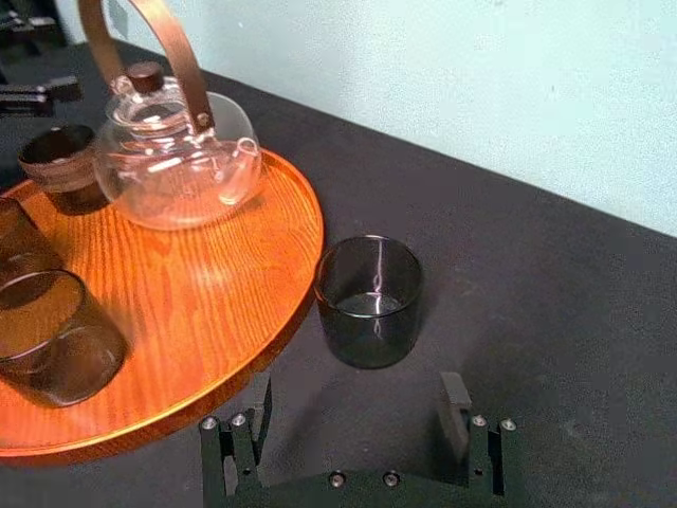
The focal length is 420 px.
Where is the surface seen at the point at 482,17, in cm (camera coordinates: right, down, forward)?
(11.4, -19.6, 33.2)

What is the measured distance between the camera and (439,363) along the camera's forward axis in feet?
0.878

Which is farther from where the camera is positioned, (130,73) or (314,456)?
(130,73)

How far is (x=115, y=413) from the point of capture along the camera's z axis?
0.256m

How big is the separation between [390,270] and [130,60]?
0.665 metres

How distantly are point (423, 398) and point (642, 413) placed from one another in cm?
12.3

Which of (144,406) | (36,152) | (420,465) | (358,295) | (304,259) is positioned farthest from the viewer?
(36,152)

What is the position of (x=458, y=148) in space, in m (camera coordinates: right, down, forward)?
(0.120, -0.114, 0.422)

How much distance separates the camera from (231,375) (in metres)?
0.248

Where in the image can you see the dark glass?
(369,303)

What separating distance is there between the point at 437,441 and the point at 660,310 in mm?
182

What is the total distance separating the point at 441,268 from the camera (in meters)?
0.323

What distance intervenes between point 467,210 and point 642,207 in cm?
14.0

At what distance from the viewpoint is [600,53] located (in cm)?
29.7

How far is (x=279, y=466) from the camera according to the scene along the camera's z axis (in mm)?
231

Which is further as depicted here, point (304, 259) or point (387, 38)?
point (387, 38)

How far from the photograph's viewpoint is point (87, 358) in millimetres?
248

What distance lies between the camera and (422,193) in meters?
0.388

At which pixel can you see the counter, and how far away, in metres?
(550, 319), 0.284 metres
